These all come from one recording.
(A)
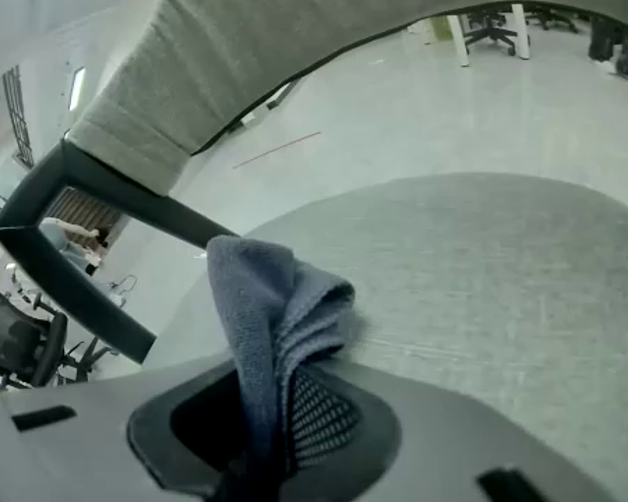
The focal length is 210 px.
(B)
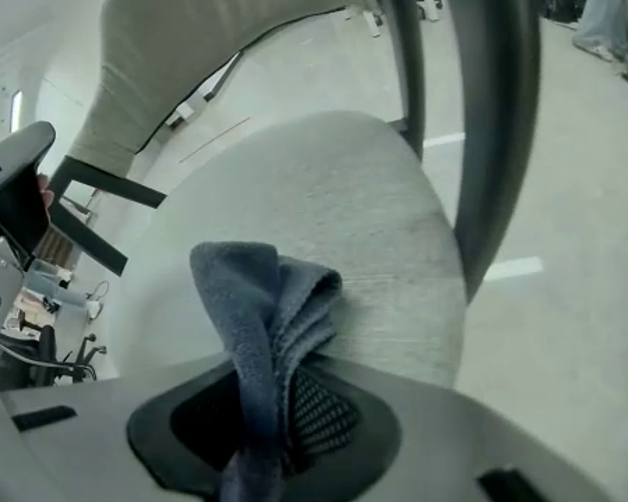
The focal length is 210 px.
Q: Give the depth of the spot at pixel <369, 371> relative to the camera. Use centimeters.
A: 8.1
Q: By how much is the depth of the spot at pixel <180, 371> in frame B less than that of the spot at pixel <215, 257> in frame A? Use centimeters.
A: 2.3
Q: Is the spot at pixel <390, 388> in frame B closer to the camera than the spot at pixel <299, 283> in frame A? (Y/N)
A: Y
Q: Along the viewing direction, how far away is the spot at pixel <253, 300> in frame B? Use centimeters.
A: 9.0
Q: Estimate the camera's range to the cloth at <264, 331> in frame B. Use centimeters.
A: 8.7
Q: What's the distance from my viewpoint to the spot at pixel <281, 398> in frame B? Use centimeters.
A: 8.3
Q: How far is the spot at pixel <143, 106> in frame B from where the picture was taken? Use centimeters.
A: 24.6
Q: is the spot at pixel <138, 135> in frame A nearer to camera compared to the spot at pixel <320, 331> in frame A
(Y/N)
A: N
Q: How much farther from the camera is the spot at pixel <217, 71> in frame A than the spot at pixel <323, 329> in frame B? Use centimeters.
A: 4.8
